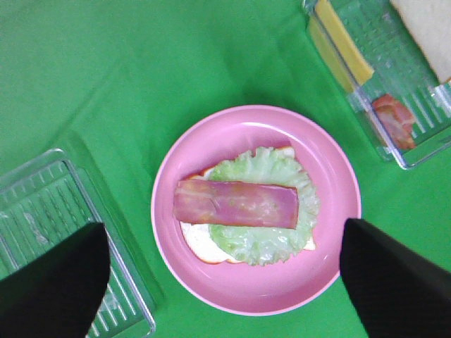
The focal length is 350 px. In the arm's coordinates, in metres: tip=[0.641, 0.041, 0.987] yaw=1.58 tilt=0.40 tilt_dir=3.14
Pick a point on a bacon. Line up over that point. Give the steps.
Bacon: at (236, 204)
Where the gripper would land: (217, 194)
Error right in the image ≈ 0.019 m
Error up in the image ≈ -0.009 m
Image right, in the arm's axes = (cos(yaw), sin(yaw)) = (cos(1.58), sin(1.58)) = (-0.009, 1.000)
Image up, in the arm's axes = (-sin(yaw), cos(yaw)) = (-1.000, -0.009)
Move = error right × image right + error up × image up = 0.019 × (-0.009, 1.000) + (-0.009) × (-1.000, -0.009) = (0.009, 0.019) m
Target = tip + move = (0.641, 0.041) + (0.009, 0.019) = (0.650, 0.060) m
Distance to move = √(0.009² + 0.019²) = 0.021 m
Lined up already (within 0.02 m)? 0.021 ≥ 0.02, so no
